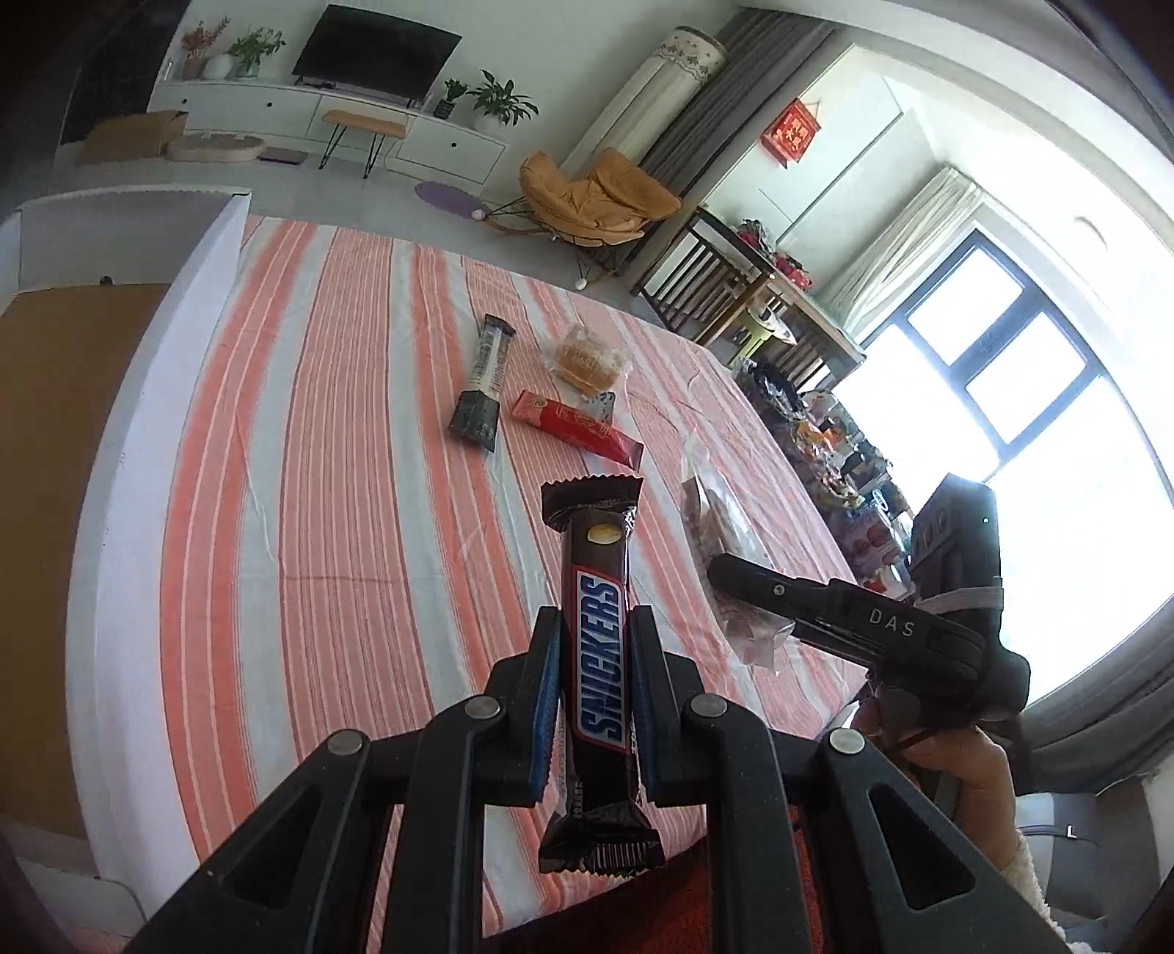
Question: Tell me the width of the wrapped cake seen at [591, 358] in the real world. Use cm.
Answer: roughly 7.8 cm

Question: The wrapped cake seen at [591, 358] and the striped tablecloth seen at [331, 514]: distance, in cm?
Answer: The distance is about 32.8 cm.

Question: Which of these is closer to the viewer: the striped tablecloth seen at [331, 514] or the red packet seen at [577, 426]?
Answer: The striped tablecloth is in front.

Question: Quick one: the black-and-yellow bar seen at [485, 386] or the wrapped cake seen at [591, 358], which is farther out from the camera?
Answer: The wrapped cake, I'd say.

